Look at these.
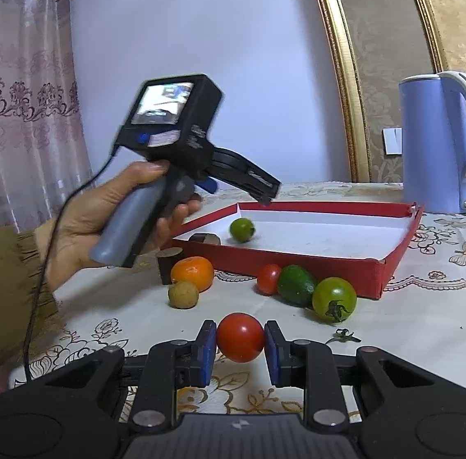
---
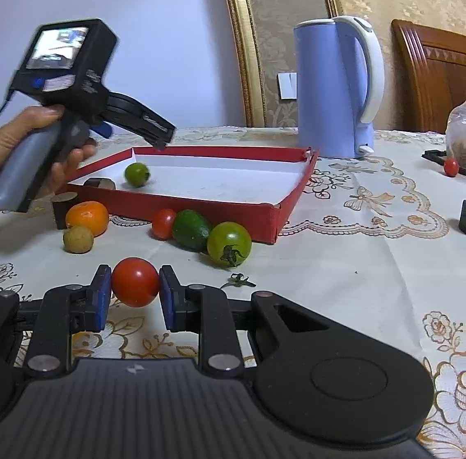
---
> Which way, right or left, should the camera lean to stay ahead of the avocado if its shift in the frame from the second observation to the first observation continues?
Right
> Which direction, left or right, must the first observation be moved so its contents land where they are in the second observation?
Left
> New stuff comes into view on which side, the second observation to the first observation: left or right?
Left
